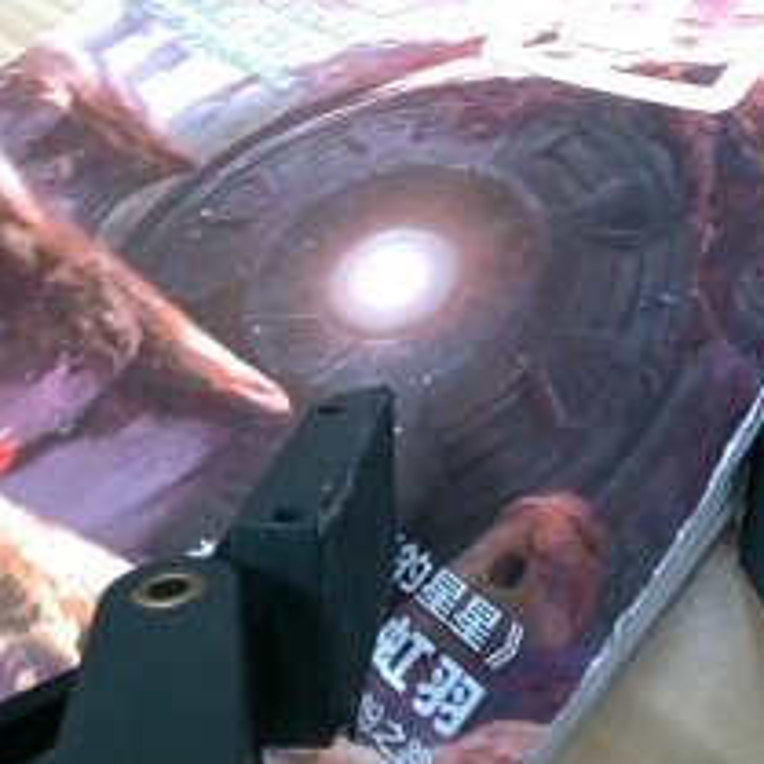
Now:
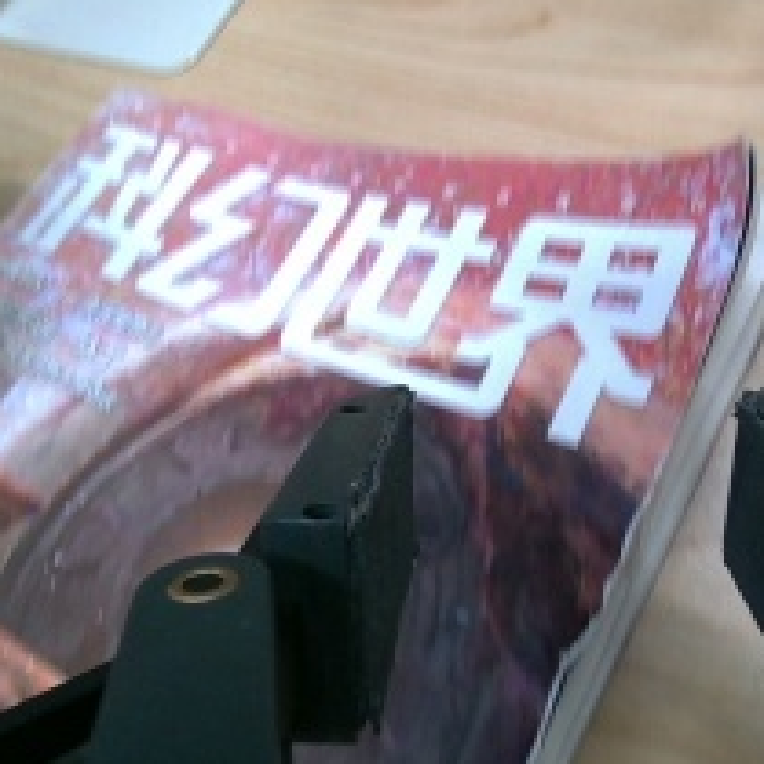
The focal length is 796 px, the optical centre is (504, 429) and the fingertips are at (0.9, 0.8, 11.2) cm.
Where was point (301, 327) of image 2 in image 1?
[508, 37]
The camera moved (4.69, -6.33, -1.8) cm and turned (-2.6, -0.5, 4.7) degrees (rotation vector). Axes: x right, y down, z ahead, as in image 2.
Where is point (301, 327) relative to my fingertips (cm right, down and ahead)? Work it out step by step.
In image 1: (508, 37)
Lens distortion: small
With the camera's turn undone = (508, 37) rotated by (2.6, 0.5, -4.7) degrees = (481, -8)
Shift in y = -8 − 327 = -335 px
Pixels from centre = -8 − 429 = -437 px
Depth = (focal length × move down − pixels from centre × move ahead) ÷ shift = (796 × (-6.33) − (-437) × (-1.8)) ÷ (-335) = (-5038.68 − 786.6) ÷ (-335) = -5825.28 ÷ (-335) = 17.4 cm
Right of the camera = (x − centre x) × depth ÷ focal length = (301 − 504) × 17.4 ÷ 796 = -4.4 cm
Down from the camera = (y − centre y) × depth ÷ focal length = (327 − 429) × 17.4 ÷ 796 = -2.2 cm
Offset = (right, down, depth) − fingertips = (-4.4, -2.2, 17.4) − (0.9, 0.8, 11.2) = (-5.3, -3.0, 6.2) cm
Between the fingers? no
